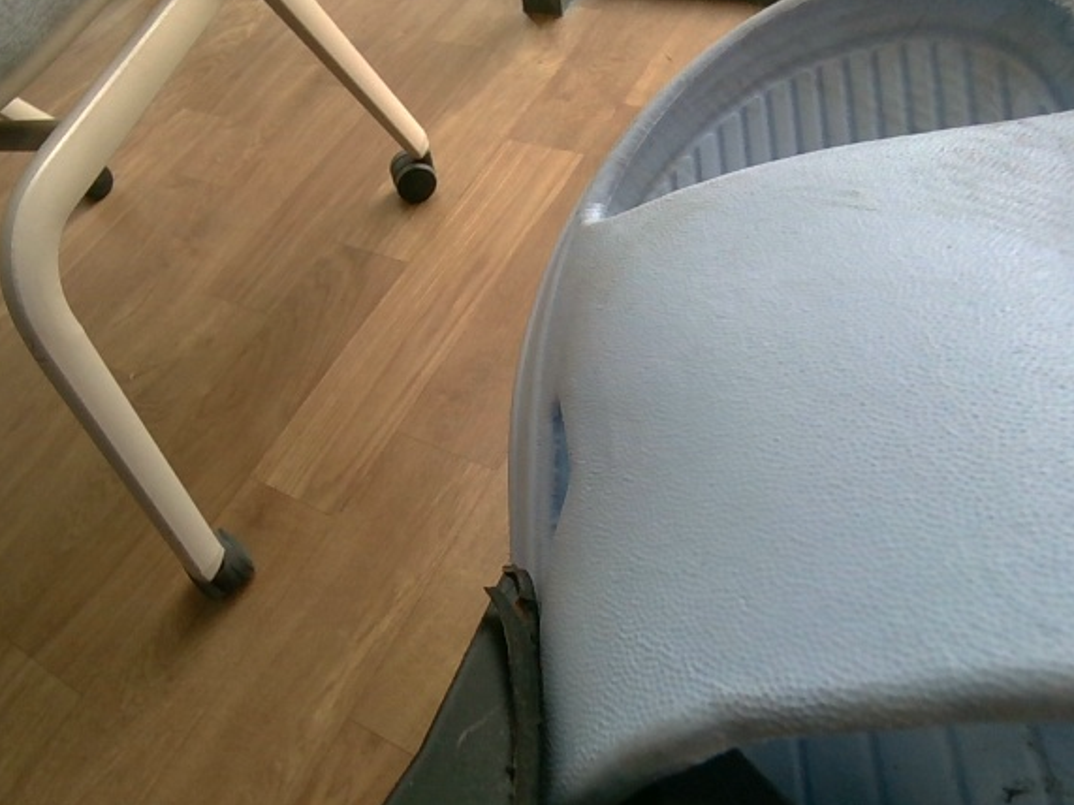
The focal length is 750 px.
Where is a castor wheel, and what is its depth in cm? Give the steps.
Position in the image: (414, 175)
Opposite edges: (413, 157), (413, 204)
Apparent size = 204 - 157 = 47 px
Real size ≈ 5.3 cm
Depth = focal length · real size / apparent size = 750 · 5.3 / 47 = 84.6 cm
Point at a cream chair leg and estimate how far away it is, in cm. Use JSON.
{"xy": [85, 140], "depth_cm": 42.3}
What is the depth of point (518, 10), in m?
1.03
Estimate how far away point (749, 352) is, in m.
0.07
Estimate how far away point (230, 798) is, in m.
0.55
